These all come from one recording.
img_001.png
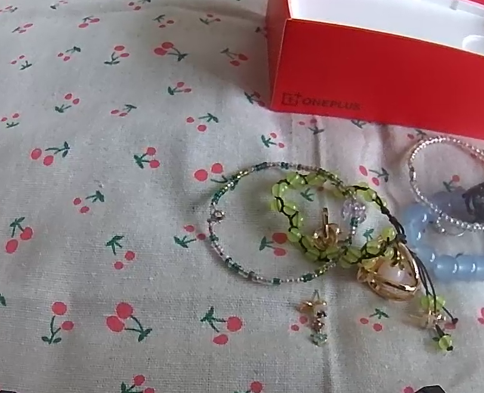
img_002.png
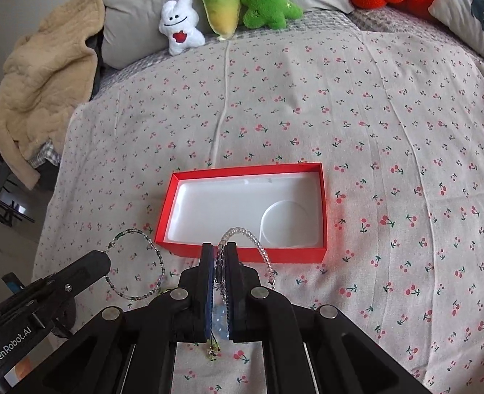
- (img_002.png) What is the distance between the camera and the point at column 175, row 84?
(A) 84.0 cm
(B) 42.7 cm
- B
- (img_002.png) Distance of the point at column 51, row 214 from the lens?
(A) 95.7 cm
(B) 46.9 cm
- B
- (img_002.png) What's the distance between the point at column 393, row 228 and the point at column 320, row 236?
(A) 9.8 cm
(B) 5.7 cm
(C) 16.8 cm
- A
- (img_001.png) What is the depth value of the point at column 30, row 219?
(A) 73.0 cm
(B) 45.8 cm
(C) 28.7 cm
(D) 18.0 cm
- D
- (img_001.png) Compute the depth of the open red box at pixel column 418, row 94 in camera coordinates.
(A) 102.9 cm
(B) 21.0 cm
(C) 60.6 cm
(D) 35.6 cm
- B
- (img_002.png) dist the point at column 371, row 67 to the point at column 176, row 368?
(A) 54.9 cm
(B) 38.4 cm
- A
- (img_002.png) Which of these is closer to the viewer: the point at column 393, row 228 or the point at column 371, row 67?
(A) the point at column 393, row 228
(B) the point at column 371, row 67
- A
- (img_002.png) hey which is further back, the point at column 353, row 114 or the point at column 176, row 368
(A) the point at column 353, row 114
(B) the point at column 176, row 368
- A
